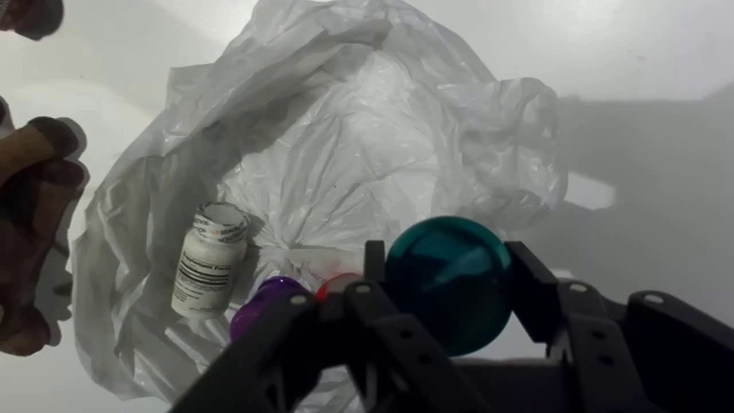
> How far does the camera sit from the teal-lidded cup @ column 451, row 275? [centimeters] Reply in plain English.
The teal-lidded cup @ column 451, row 275 is at a depth of 15.8 cm.
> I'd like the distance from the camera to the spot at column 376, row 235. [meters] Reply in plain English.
The distance between the lens and the spot at column 376, row 235 is 0.328 m.
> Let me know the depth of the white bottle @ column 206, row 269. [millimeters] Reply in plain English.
From the viewpoint of this photo, the white bottle @ column 206, row 269 is 307 mm away.
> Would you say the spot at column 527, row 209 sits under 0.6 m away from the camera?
yes
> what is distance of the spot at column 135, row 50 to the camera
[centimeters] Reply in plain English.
From the viewpoint of this photo, the spot at column 135, row 50 is 31.7 cm away.
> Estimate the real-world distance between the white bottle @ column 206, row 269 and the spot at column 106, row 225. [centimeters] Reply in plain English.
The distance separating the white bottle @ column 206, row 269 and the spot at column 106, row 225 is roughly 7.5 cm.
